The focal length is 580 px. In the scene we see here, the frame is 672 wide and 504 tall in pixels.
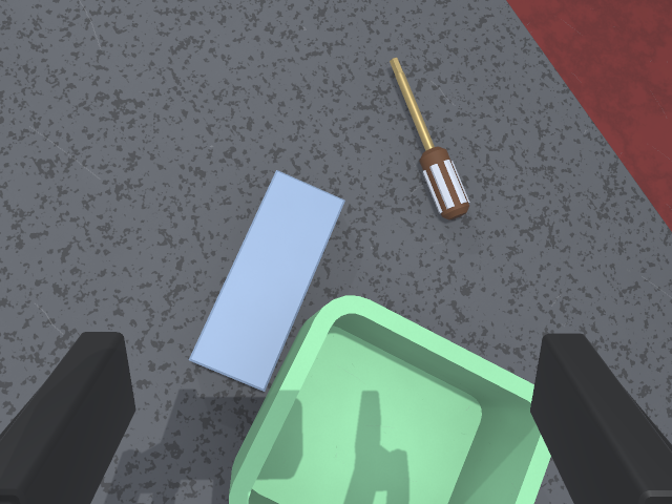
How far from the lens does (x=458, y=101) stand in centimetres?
34.9

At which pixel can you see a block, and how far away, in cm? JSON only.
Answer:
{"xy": [268, 281], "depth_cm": 28.9}

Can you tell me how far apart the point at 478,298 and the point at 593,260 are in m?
0.077

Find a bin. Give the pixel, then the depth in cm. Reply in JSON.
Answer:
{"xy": [389, 420], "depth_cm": 30.1}

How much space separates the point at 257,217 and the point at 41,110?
132mm

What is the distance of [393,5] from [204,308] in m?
0.215

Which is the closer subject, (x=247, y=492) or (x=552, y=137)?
(x=247, y=492)

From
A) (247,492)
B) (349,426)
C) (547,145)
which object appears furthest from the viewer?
(547,145)

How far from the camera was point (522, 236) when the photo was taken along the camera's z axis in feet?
1.108

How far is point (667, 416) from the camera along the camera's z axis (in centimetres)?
32.9

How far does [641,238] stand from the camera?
13.76 inches

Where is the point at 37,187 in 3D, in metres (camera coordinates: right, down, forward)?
(-0.155, -0.034, 0.300)

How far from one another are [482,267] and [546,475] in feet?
0.383

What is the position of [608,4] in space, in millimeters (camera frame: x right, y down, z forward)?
(663, -601, 1408)

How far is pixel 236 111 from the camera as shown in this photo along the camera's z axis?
1.069 ft

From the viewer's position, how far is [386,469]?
0.971 feet

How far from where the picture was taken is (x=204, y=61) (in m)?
0.329

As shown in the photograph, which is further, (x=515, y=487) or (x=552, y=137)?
(x=552, y=137)

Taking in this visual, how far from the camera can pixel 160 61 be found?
0.325 metres

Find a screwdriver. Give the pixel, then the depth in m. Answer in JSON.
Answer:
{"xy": [435, 160], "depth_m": 0.321}
